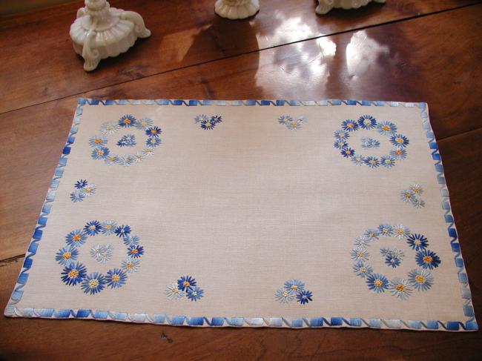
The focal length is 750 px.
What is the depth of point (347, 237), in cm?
80.6
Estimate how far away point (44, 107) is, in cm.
93.7
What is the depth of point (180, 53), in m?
0.988
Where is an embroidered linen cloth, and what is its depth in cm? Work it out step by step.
Location: (250, 217)
Opposite edges: (42, 217), (454, 224)
Size in pixels = sqrt((454 - 42)^2 + (224 - 217)^2) = 412 px
True size ≈ 45.0 cm
Distance = focal length * true size / size in pixels = 750 * 45.0 / 412 = 81.9 cm
